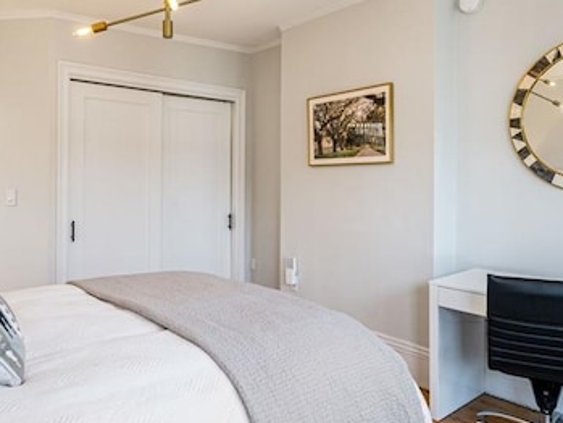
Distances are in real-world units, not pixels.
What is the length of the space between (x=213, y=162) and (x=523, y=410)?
9.47 feet

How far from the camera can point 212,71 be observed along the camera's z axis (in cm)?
418

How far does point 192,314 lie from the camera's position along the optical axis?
176 centimetres

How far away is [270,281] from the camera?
439 centimetres

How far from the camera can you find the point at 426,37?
110 inches

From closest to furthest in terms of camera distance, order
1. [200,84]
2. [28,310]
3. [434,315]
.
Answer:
1. [28,310]
2. [434,315]
3. [200,84]

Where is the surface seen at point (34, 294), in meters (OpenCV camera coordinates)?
(-1.06, 0.35, 2.15)

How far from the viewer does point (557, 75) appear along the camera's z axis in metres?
2.49

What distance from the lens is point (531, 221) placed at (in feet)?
8.71

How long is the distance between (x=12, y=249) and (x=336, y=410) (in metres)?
2.85

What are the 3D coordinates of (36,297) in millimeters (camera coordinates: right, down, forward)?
(-1027, 357, 2090)

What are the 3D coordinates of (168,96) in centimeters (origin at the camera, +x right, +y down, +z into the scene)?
(-94, -96, 402)

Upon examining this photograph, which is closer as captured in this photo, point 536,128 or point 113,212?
point 536,128

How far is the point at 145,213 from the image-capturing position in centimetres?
393

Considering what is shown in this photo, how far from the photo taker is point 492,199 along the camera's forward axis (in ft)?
9.18

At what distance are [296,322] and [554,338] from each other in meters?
1.10

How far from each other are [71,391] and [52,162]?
2.56m

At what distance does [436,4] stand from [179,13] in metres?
1.79

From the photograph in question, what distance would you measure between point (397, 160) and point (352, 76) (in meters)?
0.67

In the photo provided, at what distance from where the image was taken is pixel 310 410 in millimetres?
1396

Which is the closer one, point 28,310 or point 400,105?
point 28,310

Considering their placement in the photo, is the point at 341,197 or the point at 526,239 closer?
the point at 526,239

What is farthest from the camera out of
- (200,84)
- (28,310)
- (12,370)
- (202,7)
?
(200,84)
